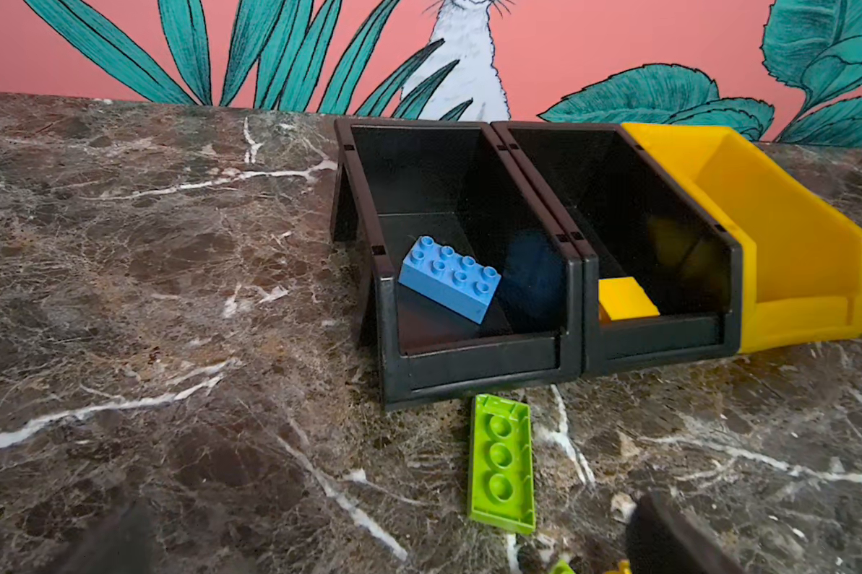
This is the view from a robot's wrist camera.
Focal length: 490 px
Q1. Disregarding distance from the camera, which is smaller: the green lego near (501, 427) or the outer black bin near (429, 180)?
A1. green lego

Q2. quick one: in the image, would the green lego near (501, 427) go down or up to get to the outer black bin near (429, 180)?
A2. up

